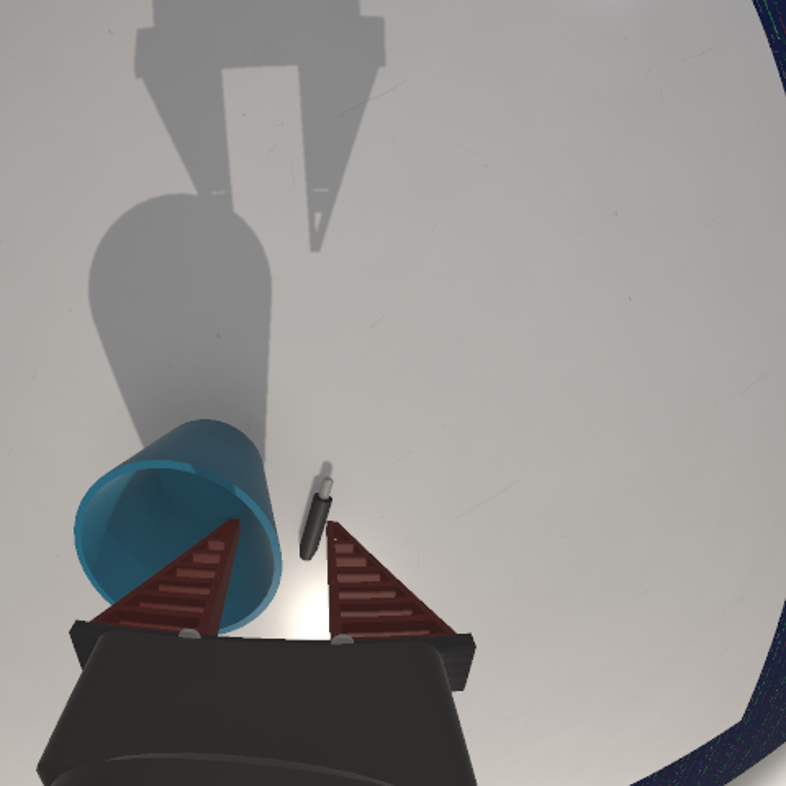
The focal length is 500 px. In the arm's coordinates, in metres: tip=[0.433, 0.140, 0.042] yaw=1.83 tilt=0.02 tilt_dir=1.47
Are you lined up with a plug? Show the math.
Plug: pixel (316, 521)
Spot straight below the gripper: (289, 443)
Gap right in the picture ≈ 0.014 m
Gap up in the picture ≈ -0.039 m
Picture right, in the arm's axes = (cos(yaw), sin(yaw)) = (cos(1.83), sin(1.83)) = (-0.256, 0.967)
Picture up, in the arm's axes = (-sin(yaw), cos(yaw)) = (-0.967, -0.256)
Move = gap right * picture right + gap up * picture up = 0.014 * (-0.256, 0.967) + (-0.039) * (-0.967, -0.256) = (0.034, 0.024) m
New position = tip + move = (0.433, 0.140) + (0.034, 0.024) = (0.467, 0.164) m
Distance to move = sqrt(0.034^2 + 0.024^2) = 0.042 m
Lined up (within 0.02 m)? 0.042 >= 0.02, so no
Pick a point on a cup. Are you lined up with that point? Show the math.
Cup: pixel (182, 514)
Spot straight below the gripper: (289, 443)
Gap right in the picture ≈ -0.056 m
Gap up in the picture ≈ -0.038 m
Picture right, in the arm's axes = (cos(yaw), sin(yaw)) = (cos(1.83), sin(1.83)) = (-0.256, 0.967)
Picture up, in the arm's axes = (-sin(yaw), cos(yaw)) = (-0.967, -0.256)
Move = gap right * picture right + gap up * picture up = -0.056 * (-0.256, 0.967) + (-0.038) * (-0.967, -0.256) = (0.051, -0.044) m
New position = tip + move = (0.433, 0.140) + (0.051, -0.044) = (0.484, 0.096) m
Distance to move = sqrt(0.051^2 + (-0.044)^2) = 0.067 m
Lined up (within 0.02 m)? 0.067 >= 0.02, so no
